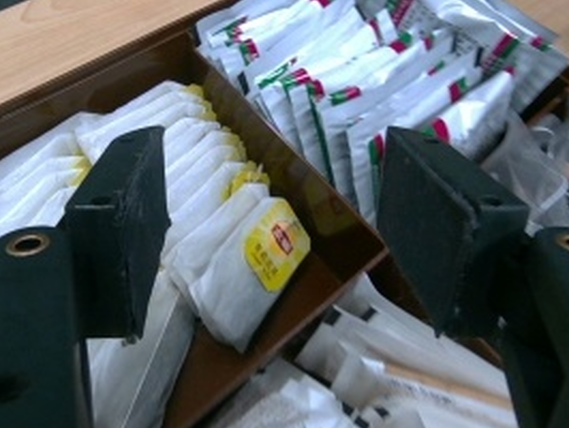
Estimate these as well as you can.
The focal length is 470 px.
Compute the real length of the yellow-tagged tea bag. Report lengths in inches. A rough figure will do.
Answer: 2 in.
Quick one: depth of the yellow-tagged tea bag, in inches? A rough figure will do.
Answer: 7 in.
